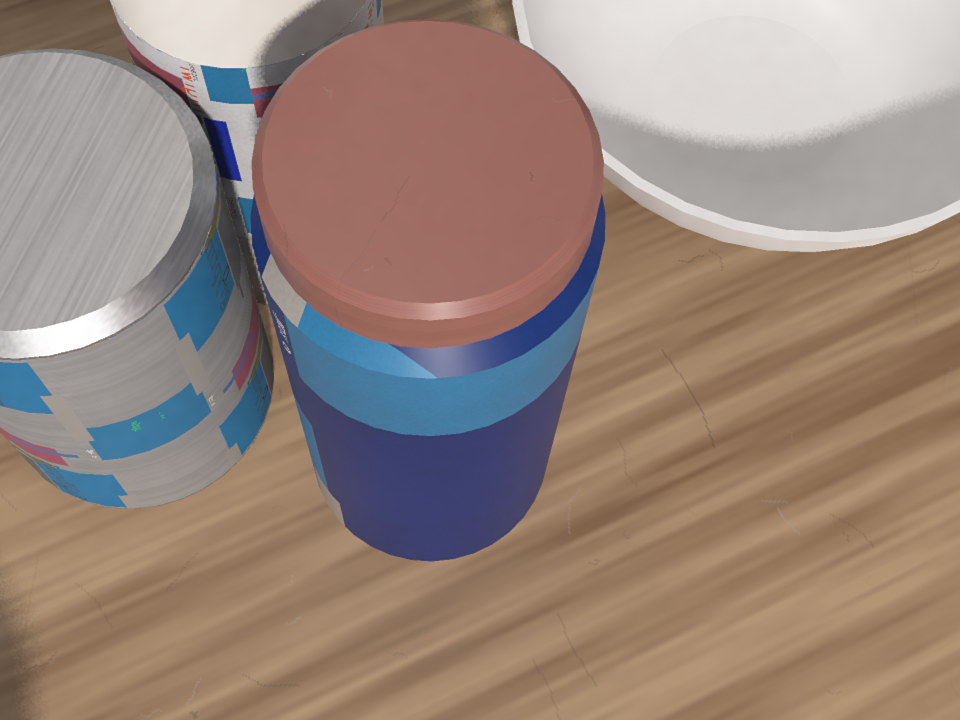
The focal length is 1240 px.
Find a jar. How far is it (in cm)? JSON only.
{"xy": [428, 273], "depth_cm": 19.9}
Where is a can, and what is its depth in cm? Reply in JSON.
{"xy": [120, 287], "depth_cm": 24.3}
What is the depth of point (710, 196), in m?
0.38
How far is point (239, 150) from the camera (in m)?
0.29
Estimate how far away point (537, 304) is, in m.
0.21
